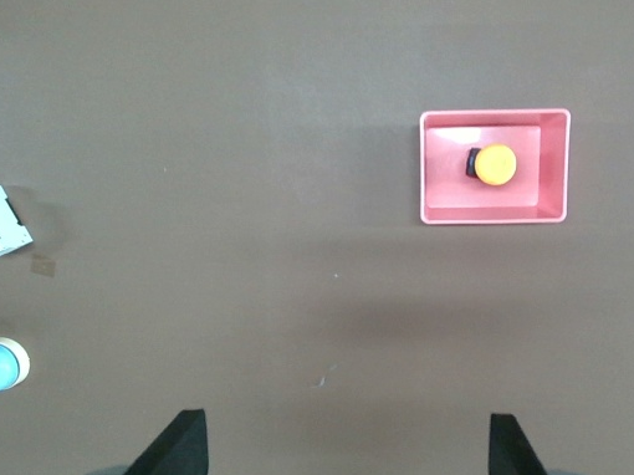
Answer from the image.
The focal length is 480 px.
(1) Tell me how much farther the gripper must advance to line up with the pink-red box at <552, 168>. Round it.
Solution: around 35 cm
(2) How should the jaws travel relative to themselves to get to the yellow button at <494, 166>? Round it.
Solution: right: 12 cm, up: 11 cm and forward: 30 cm
